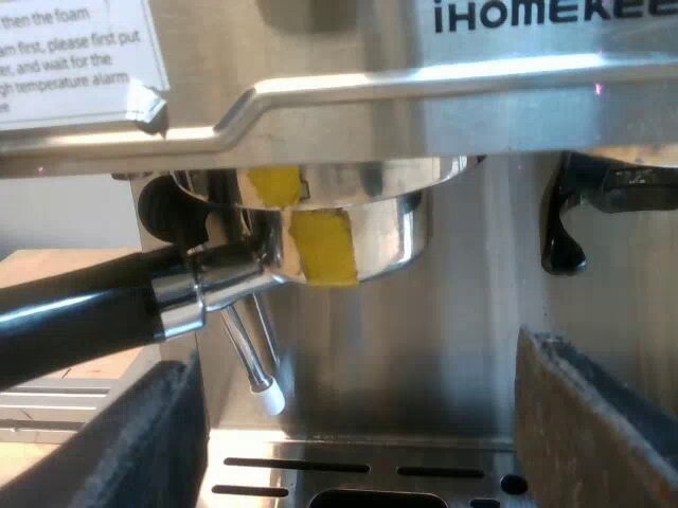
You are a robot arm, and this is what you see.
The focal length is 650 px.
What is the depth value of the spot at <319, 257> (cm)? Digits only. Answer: 18.9
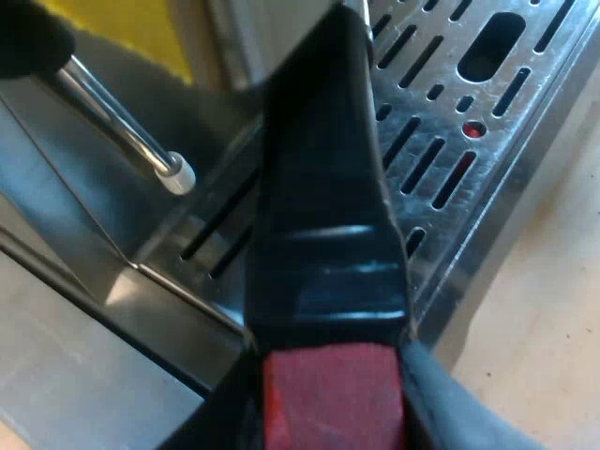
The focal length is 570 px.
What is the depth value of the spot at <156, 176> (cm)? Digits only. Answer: 23.4
